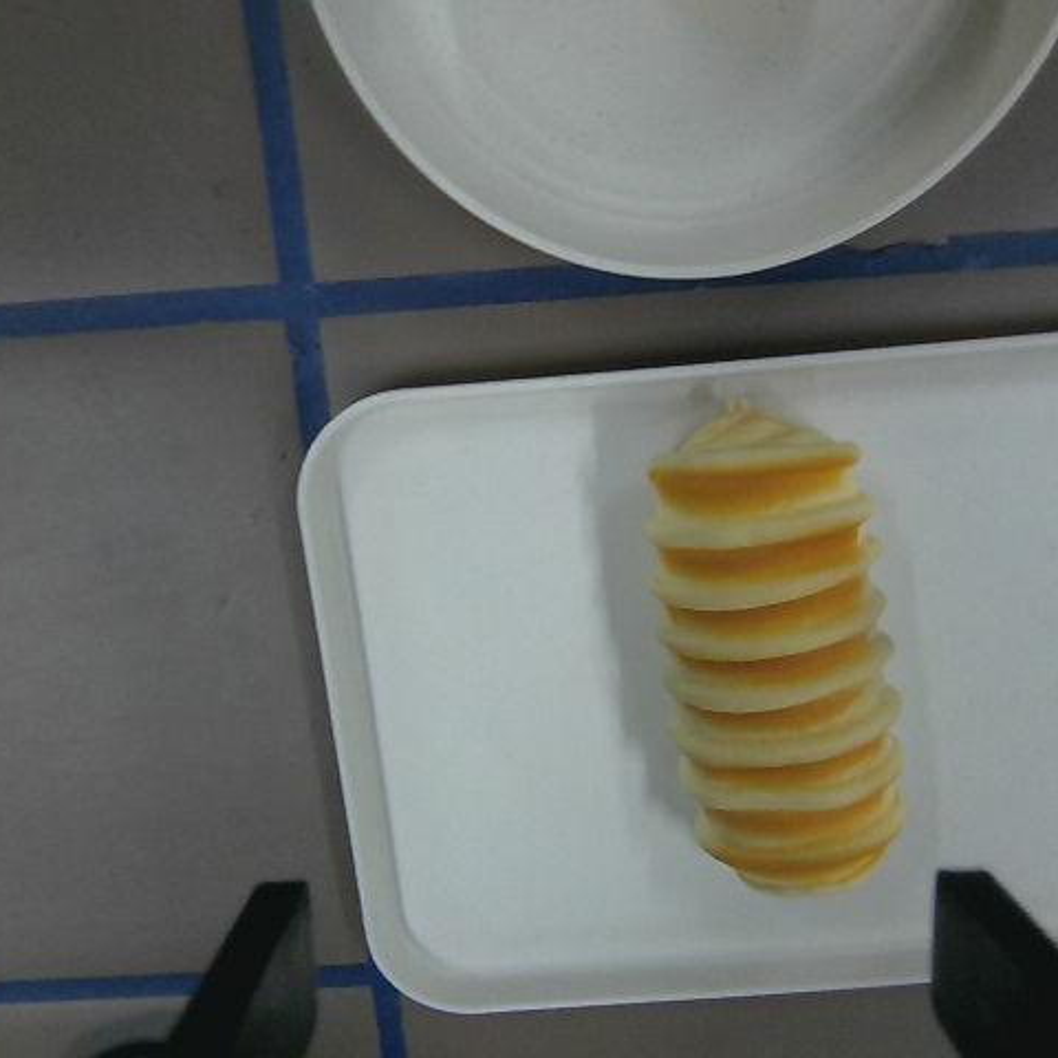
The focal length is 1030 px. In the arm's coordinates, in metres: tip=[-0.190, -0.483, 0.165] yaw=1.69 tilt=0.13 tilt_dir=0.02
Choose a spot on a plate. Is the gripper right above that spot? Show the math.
Plate: pixel (1048, 474)
Spot straight below the gripper: (584, 584)
Gap right in the image: about 0.141 m
Gap up in the image: about 0.032 m
Image right, in the arm's axes = (cos(yaw), sin(yaw)) = (cos(1.69), sin(1.69)) = (-0.119, 0.993)
Image up, in the arm's axes = (-sin(yaw), cos(yaw)) = (-0.993, -0.119)
Move = gap right * image right + gap up * image up = 0.141 * (-0.119, 0.993) + 0.032 * (-0.993, -0.119) = (-0.049, 0.136) m
Goal = tip + move = (-0.190, -0.483) + (-0.049, 0.136) = (-0.239, -0.347) m
Length of the move = sqrt((-0.049)^2 + 0.136^2) = 0.145 m
Lined up (within 0.02 m)? 0.145 >= 0.02, so no
